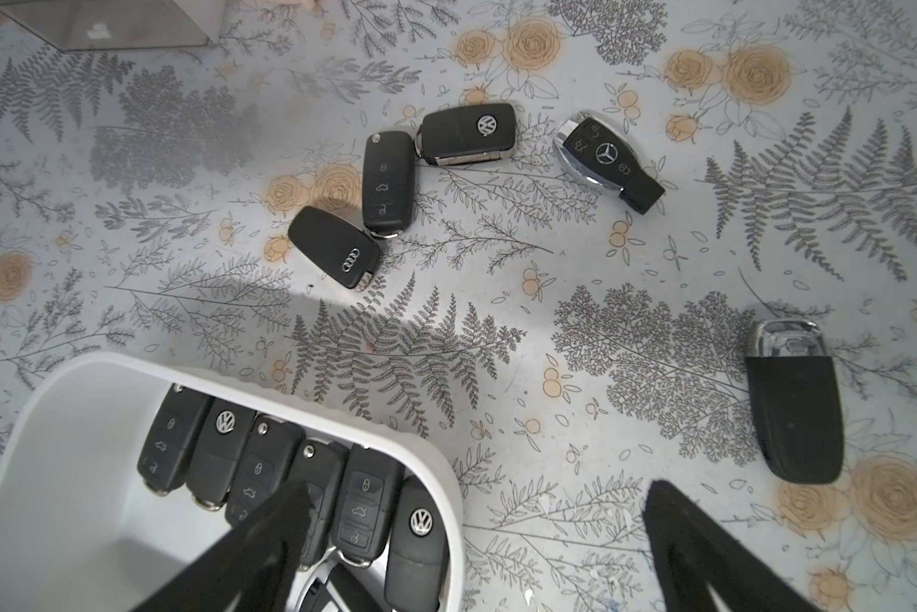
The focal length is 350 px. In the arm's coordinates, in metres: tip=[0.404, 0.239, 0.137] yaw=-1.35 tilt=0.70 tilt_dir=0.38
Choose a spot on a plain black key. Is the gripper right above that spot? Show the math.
Plain black key: pixel (793, 410)
Going straight down, the gripper lands at: (505, 438)
Gap right in the image ≈ 0.151 m
Gap up in the image ≈ 0.018 m
Image right, in the arm's axes = (cos(yaw), sin(yaw)) = (cos(-1.35), sin(-1.35)) = (0.219, -0.976)
Image up, in the arm's axes = (-sin(yaw), cos(yaw)) = (0.976, 0.219)
Move = gap right * image right + gap up * image up = 0.151 * (0.219, -0.976) + 0.018 * (0.976, 0.219) = (0.051, -0.143) m
Goal = tip + move = (0.404, 0.239) + (0.051, -0.143) = (0.455, 0.096) m
Length of the move = sqrt(0.051^2 + (-0.143)^2) = 0.152 m
Lined up (within 0.02 m)? 0.152 >= 0.02, so no
